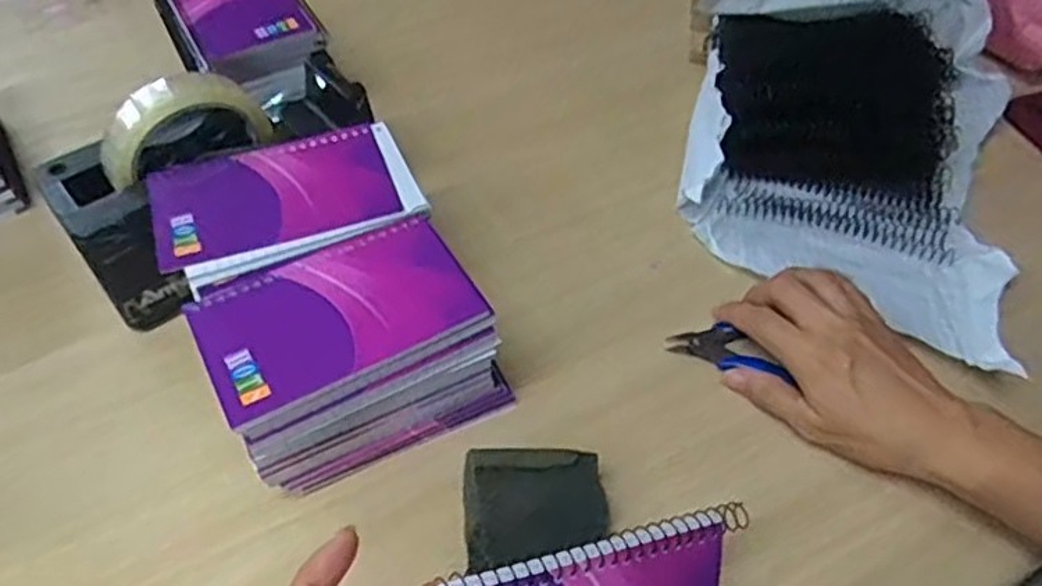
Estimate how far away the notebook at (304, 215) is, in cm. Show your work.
Opposite edges: (156, 249), (405, 159)
Actual size ≈ 14.8 cm
Size in the image = √((405 - 156)² + (249 - 159)²) = 265 px
Focal length ≈ 780 px
Distance from the camera = focal length · actual size / size in the image = 780 · 14.8 / 265 = 43.6 cm
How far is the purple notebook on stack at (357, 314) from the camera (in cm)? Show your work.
Opposite edges: (208, 376), (458, 261)
Actual size ≈ 13.7 cm
Size in the image = √((458 - 208)² + (376 - 261)²) = 275 px
Distance from the camera = focal length · actual size / size in the image = 780 · 13.7 / 275 = 38.9 cm
